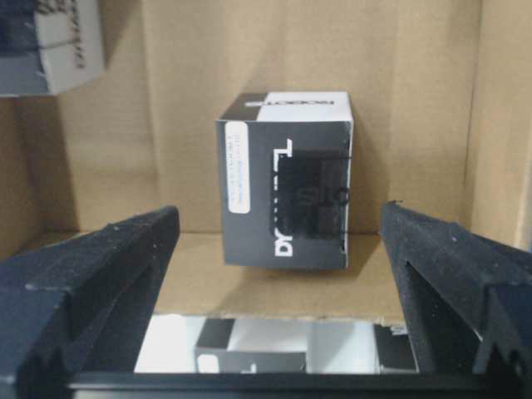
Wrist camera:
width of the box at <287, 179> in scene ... 0.047 meters
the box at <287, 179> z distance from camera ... 0.193 meters
